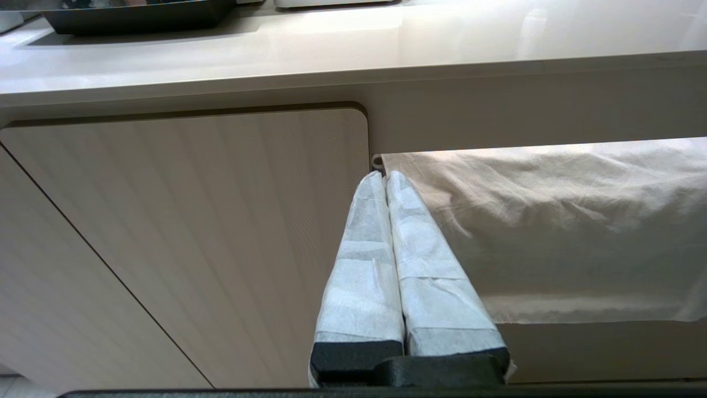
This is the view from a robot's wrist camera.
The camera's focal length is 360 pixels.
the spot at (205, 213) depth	18.6 inches.
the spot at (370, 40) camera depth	16.3 inches.
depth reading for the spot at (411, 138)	16.5 inches.
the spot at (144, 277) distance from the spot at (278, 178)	12.5 inches.
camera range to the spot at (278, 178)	17.0 inches.
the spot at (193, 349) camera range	29.4 inches.
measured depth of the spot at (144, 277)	22.5 inches.
